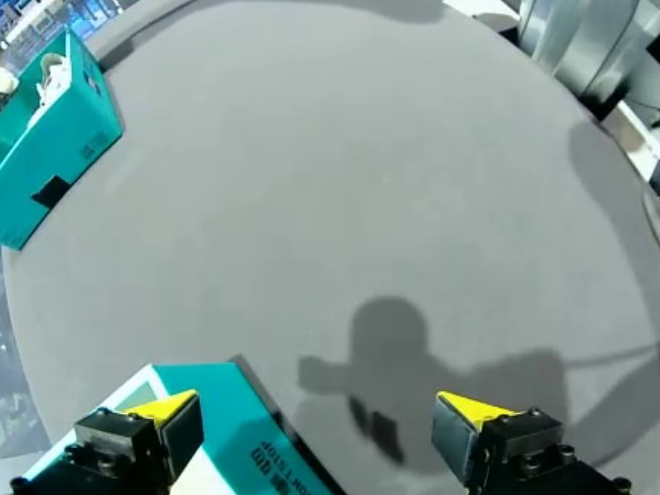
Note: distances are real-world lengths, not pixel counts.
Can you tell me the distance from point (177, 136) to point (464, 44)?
1.490 ft

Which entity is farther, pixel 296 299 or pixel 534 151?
pixel 534 151

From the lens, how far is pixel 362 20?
44.5cm

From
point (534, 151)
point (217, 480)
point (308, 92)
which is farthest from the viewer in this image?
point (308, 92)

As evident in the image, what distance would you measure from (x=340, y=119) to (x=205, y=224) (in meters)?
0.204

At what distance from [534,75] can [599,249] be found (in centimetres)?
29.0

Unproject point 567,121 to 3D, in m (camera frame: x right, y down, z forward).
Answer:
(0.344, -0.198, 0.353)

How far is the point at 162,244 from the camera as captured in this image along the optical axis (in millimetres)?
348

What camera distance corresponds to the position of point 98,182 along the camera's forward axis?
396 millimetres

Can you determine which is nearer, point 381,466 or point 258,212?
point 381,466

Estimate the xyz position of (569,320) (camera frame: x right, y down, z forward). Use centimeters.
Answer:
(26.2, 7.2, 27.5)

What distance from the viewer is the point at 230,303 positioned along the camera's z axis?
0.318m

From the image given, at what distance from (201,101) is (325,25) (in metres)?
0.239

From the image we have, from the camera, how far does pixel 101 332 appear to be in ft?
1.056

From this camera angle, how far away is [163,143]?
39.8 centimetres

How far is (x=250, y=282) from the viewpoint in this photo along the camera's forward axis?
0.323 metres

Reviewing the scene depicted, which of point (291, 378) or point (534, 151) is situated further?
point (534, 151)

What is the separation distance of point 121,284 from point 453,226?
393mm

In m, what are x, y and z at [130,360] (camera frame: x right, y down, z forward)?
(-0.235, 0.125, 0.308)

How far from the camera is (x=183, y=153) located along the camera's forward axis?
1.270 feet

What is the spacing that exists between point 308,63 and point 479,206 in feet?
1.013

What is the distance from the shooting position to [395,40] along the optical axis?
16.55 inches

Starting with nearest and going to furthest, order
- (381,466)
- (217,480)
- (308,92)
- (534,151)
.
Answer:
(217,480) < (381,466) < (534,151) < (308,92)
